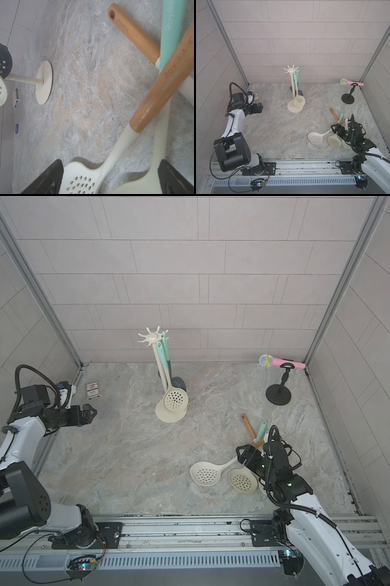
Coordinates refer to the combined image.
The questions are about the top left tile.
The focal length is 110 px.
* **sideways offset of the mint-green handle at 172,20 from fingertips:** right by 6.0 cm
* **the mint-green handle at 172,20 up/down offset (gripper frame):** up by 10.4 cm
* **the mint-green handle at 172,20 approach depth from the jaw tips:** 6.8 cm
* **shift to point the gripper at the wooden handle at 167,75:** right by 4.8 cm, up by 6.3 cm
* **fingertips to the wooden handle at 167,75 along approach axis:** 3.1 cm
